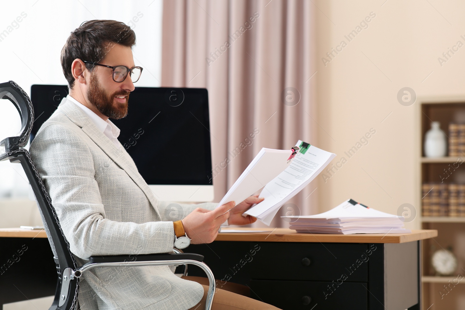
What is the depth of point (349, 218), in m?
2.935
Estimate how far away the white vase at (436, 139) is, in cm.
398.4
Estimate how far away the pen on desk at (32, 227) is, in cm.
312.3
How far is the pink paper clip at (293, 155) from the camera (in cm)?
281.3
